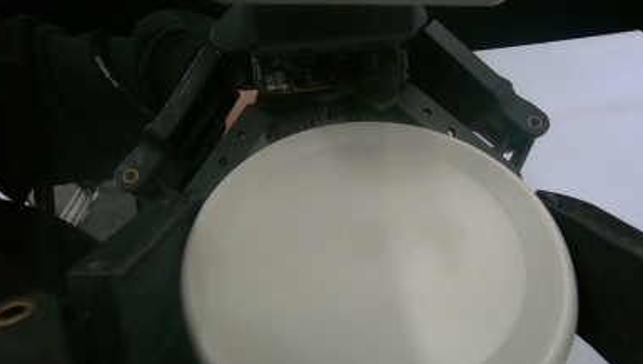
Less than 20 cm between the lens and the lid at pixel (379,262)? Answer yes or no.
Yes
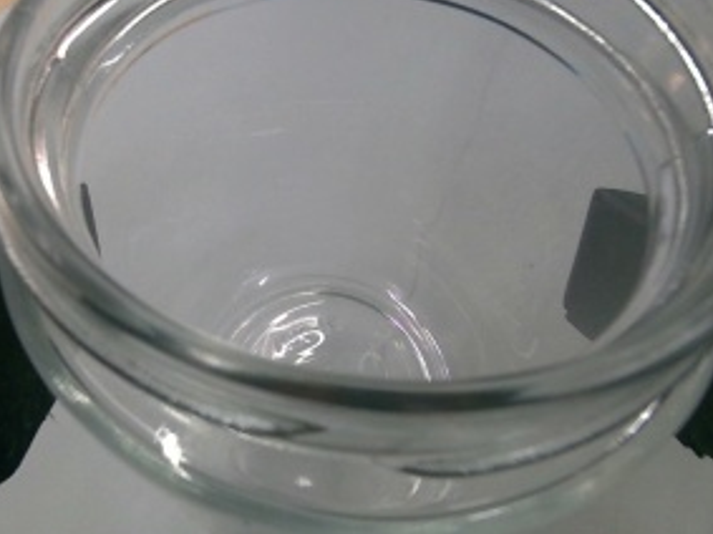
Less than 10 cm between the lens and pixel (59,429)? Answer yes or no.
No
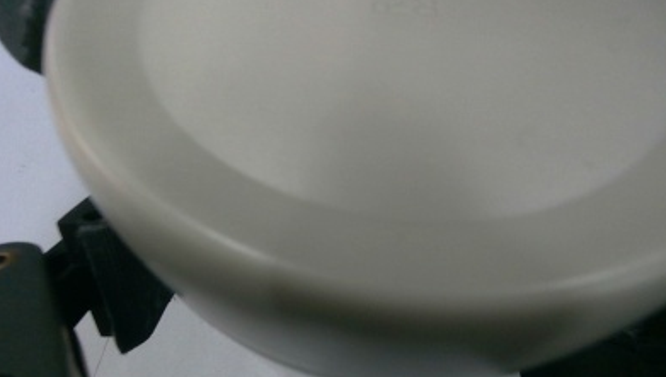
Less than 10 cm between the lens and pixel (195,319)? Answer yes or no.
No
